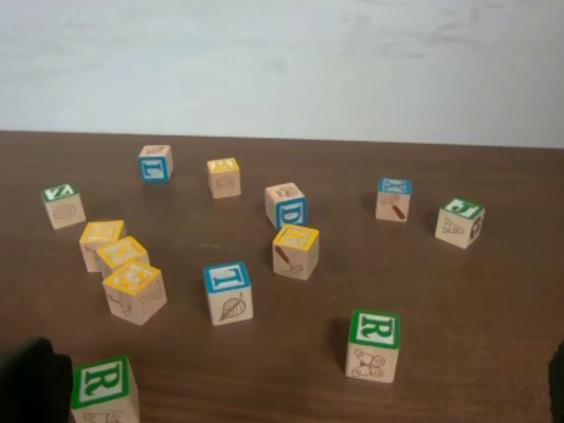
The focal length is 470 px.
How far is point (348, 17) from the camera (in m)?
0.55
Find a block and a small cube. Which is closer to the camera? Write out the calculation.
Block: pixel (371, 360), depth ≈ 28.5 cm
Small cube: pixel (461, 213), depth ≈ 41.2 cm
Compare the depths: 28.5 < 41.2
Closer: block
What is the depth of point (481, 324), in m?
0.33
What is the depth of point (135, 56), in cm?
59.5
